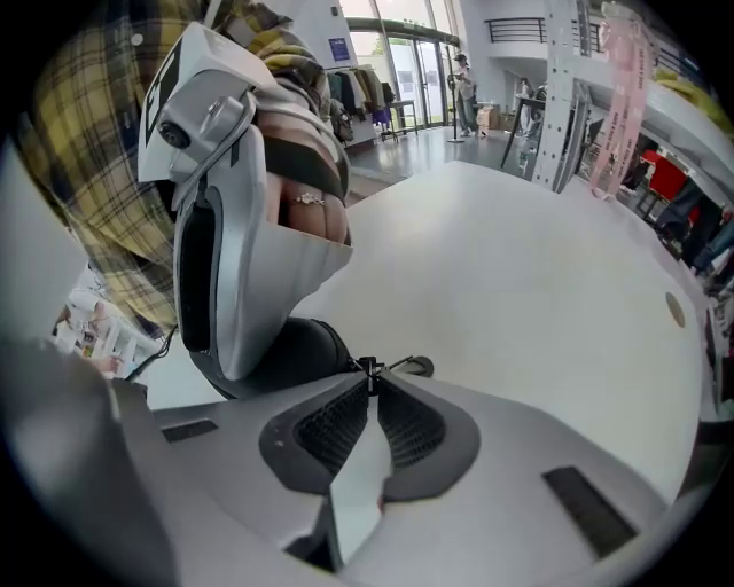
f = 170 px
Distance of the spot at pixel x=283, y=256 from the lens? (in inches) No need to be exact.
3

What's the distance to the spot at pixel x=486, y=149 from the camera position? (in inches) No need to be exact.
67

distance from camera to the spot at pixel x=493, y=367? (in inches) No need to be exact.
4

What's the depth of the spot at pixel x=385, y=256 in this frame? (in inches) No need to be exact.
8

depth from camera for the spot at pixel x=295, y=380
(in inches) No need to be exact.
4

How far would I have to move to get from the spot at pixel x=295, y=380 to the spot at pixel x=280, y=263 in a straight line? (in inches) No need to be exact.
3

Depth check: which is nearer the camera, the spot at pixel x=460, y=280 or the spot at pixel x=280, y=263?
spot at pixel x=280, y=263

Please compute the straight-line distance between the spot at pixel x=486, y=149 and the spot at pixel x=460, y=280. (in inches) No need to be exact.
112

